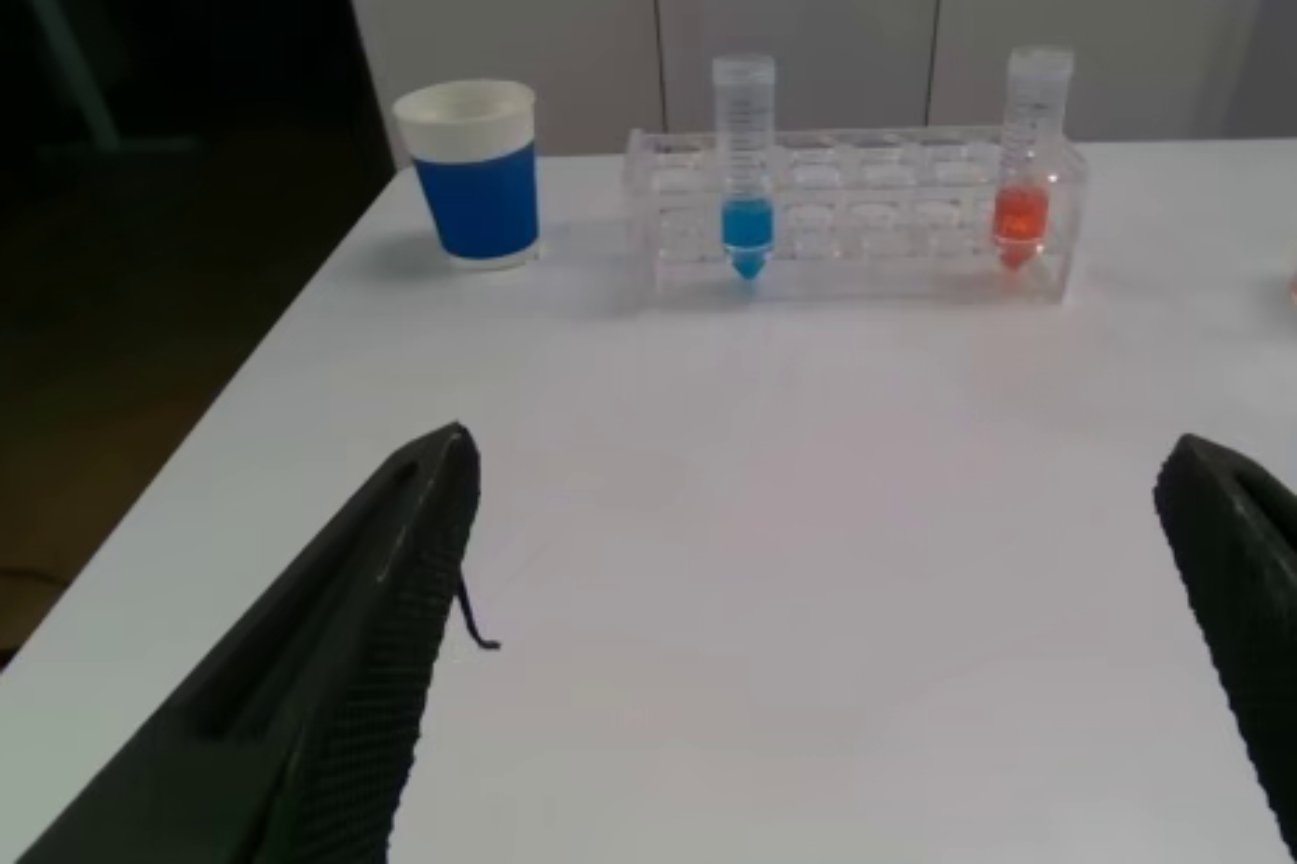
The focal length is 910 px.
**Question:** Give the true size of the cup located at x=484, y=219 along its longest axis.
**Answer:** Around 10.6 centimeters long.

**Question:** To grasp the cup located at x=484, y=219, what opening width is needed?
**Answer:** Roughly 6.2 centimeters.

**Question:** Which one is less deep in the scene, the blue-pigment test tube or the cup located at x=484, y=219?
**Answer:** The blue-pigment test tube is in front.

